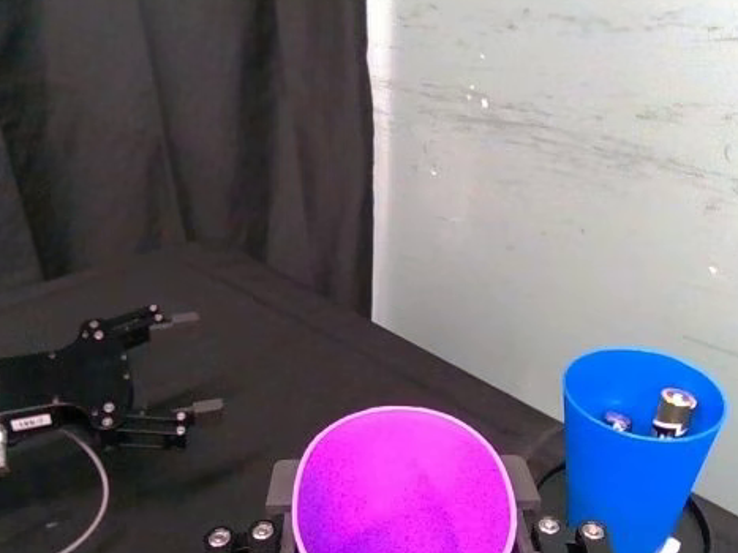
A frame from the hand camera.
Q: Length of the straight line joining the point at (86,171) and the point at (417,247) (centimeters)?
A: 50.4cm
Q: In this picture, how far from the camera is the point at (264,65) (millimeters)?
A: 855mm
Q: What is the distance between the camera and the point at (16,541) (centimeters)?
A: 40.9cm
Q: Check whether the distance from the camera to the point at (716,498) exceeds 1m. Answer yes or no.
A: No
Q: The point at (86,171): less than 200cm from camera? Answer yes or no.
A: Yes
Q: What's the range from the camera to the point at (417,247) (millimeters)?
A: 1013mm
